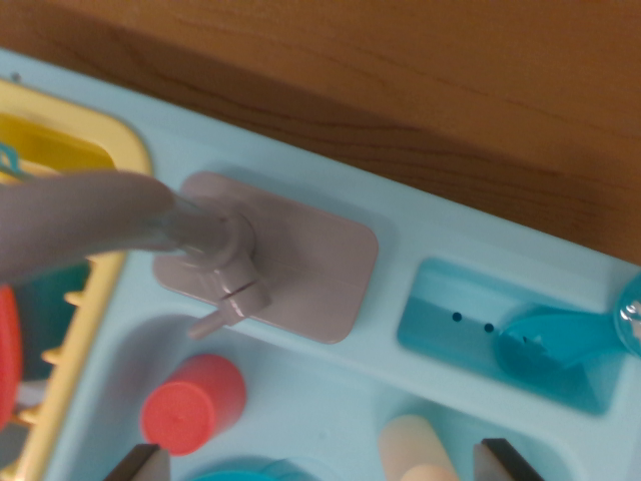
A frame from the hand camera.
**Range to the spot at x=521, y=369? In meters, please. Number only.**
0.289

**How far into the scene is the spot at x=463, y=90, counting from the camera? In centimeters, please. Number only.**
36.2

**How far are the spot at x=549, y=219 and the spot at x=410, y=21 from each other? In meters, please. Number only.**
0.142

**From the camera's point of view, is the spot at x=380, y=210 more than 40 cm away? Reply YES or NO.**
NO

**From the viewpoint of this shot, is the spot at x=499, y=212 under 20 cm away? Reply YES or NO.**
NO

